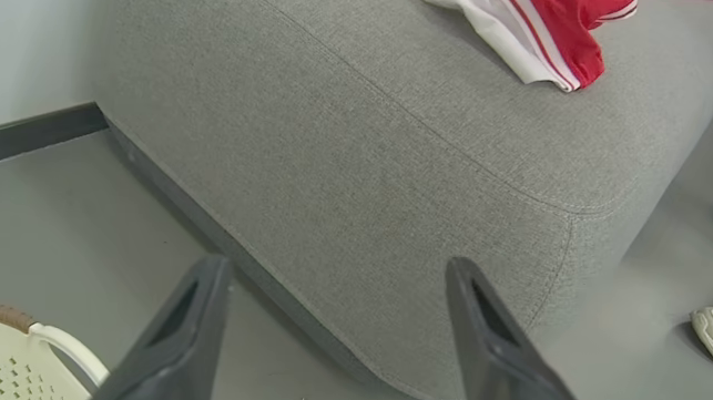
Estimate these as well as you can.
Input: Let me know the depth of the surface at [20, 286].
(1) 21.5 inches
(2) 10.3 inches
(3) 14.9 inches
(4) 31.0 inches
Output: (1) 21.5 inches
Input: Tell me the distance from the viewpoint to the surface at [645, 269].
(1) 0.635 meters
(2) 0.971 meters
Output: (2) 0.971 meters
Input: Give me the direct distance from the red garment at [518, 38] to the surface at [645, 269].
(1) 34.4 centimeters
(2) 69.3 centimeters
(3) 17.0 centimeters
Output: (2) 69.3 centimeters
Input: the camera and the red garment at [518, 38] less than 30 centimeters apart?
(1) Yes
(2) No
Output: (2) No
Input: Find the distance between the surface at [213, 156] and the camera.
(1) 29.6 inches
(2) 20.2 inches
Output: (2) 20.2 inches
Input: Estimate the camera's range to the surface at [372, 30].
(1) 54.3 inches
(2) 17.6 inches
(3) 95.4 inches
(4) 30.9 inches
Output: (2) 17.6 inches
